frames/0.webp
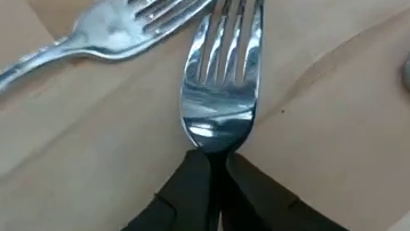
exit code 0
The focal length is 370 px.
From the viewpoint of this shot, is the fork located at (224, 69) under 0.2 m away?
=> yes
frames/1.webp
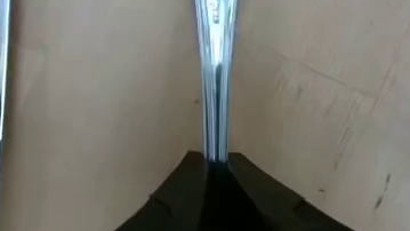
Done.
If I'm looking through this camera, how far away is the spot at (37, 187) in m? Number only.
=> 0.100
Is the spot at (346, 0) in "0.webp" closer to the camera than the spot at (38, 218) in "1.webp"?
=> no
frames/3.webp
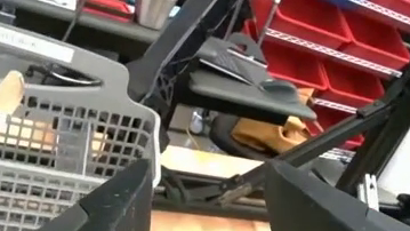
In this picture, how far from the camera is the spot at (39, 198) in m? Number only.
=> 0.286
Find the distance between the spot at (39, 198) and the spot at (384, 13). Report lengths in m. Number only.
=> 2.458
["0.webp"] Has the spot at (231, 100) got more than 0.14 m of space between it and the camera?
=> no
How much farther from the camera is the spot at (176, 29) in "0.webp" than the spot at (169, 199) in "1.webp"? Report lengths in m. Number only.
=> 0.036
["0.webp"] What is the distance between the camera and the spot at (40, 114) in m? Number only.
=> 0.105
